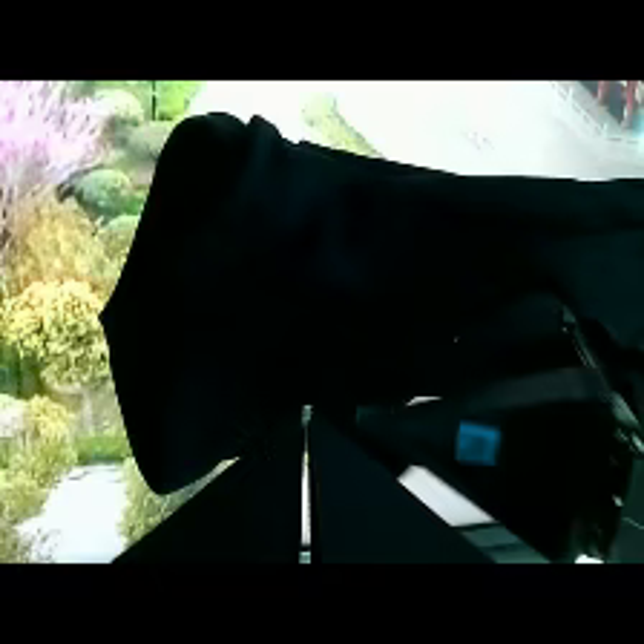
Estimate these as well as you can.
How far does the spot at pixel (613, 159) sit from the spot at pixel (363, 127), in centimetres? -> 16.3 cm
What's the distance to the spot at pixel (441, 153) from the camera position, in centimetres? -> 37.1 cm
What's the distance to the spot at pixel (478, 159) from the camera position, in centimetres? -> 37.9 cm
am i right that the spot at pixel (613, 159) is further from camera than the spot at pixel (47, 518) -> Yes
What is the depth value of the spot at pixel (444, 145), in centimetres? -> 37.1 cm
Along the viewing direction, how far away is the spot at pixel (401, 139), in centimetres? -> 36.2 cm
